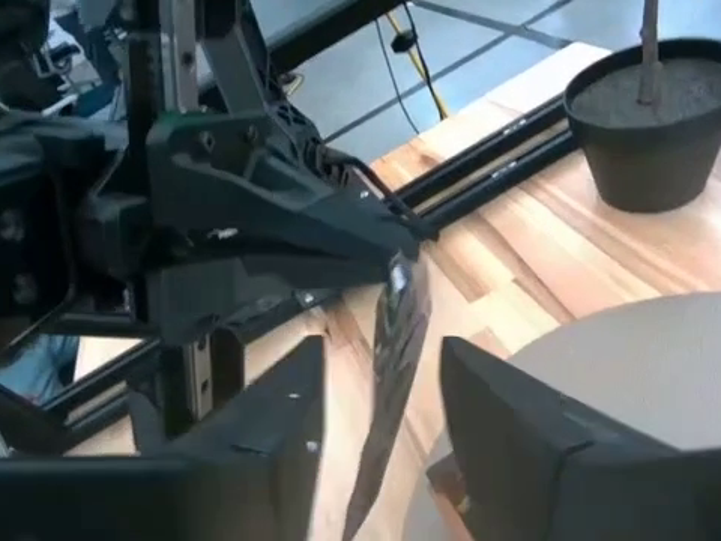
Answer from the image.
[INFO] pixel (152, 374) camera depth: 7.1 inches
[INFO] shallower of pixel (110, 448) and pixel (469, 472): pixel (469, 472)
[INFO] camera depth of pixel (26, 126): 5.5 inches
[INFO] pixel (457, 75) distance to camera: 101.6 inches
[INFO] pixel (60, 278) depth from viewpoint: 5.7 inches
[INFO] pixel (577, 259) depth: 16.2 inches
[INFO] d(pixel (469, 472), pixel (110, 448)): 19.2 inches
